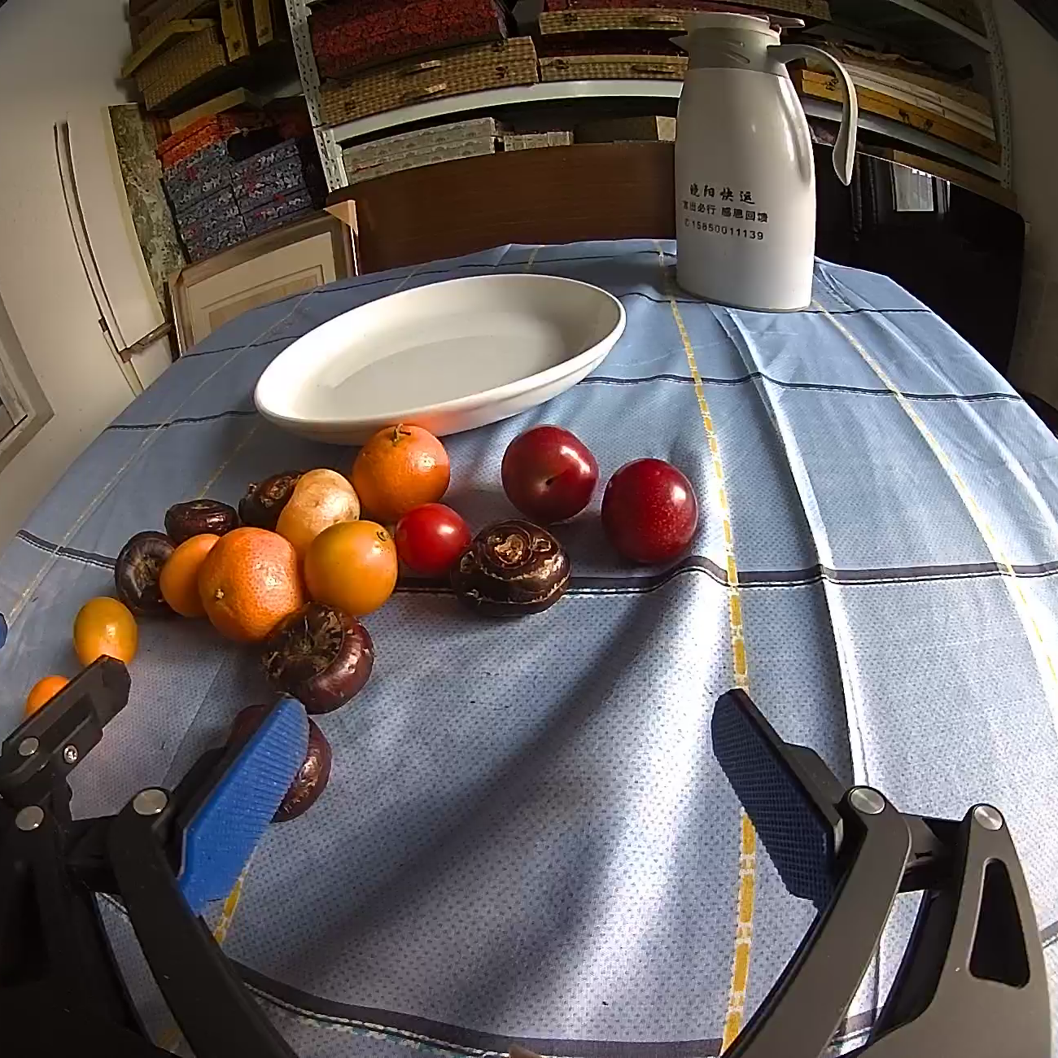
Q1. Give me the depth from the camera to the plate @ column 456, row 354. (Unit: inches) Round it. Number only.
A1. 14

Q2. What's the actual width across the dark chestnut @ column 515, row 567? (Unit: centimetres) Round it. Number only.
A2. 4

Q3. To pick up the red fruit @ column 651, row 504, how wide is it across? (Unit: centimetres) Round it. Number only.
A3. 4

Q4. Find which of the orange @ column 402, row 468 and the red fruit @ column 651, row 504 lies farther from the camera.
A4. orange

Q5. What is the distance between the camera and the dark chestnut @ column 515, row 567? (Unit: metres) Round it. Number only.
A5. 0.18

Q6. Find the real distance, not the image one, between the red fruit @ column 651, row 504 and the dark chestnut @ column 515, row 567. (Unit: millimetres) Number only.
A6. 55

